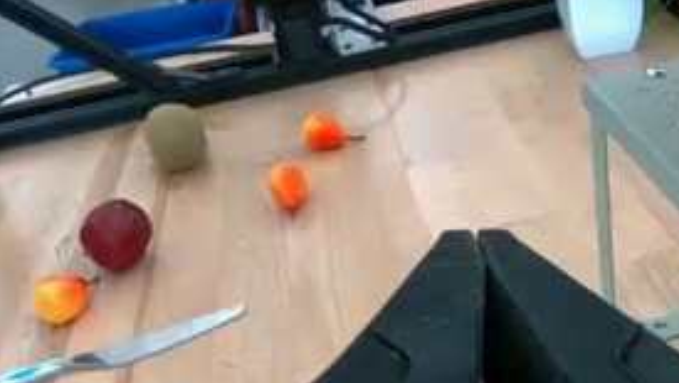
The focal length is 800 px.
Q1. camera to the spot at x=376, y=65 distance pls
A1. Around 0.809 m

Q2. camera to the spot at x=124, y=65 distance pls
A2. Around 0.792 m

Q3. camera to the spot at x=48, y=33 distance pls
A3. Around 0.761 m

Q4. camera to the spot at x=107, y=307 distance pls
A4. Around 0.549 m

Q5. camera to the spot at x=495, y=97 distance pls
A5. Around 0.694 m

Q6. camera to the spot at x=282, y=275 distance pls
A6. Around 0.537 m

